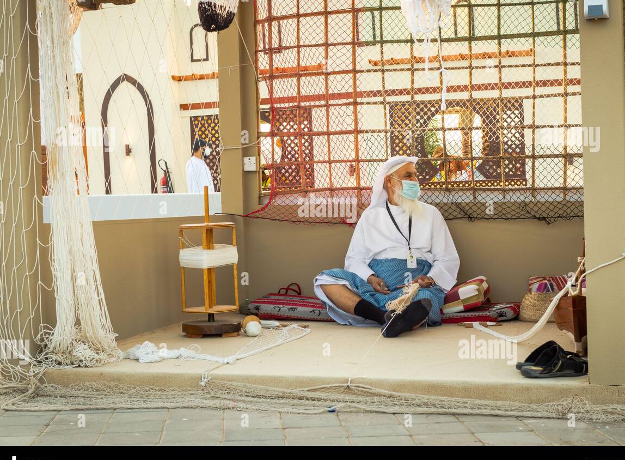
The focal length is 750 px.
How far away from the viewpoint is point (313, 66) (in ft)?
18.1

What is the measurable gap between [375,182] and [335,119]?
609 millimetres

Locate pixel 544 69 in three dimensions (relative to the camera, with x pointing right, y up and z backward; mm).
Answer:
(1592, 1099, -5089)

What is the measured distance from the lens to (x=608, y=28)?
3191mm

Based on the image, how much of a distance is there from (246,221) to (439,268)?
1.62 meters

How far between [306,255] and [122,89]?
6791 millimetres

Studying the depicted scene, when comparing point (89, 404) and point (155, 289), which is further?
point (155, 289)

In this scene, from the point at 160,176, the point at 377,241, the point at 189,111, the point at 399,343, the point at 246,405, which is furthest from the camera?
the point at 160,176

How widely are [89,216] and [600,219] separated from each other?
262 cm

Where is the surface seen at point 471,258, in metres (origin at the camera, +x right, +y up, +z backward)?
(1.15, -0.21, -5.36)

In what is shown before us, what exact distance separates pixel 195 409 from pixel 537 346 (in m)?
1.89

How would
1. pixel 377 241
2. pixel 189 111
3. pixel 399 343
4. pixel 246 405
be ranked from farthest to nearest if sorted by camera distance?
pixel 189 111
pixel 377 241
pixel 399 343
pixel 246 405

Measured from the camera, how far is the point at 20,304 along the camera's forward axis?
3.96 m

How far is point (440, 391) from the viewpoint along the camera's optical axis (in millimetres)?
3442

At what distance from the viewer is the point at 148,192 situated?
10.6 meters

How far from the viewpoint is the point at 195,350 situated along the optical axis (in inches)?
171

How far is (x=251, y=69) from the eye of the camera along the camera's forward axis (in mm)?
5712

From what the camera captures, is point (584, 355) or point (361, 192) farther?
point (361, 192)

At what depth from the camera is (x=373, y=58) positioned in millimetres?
5393

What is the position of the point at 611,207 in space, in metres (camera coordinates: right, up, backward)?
(1.30, 0.10, -3.23)

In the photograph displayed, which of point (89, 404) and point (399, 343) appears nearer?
point (89, 404)

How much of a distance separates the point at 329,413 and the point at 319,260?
2.38 meters
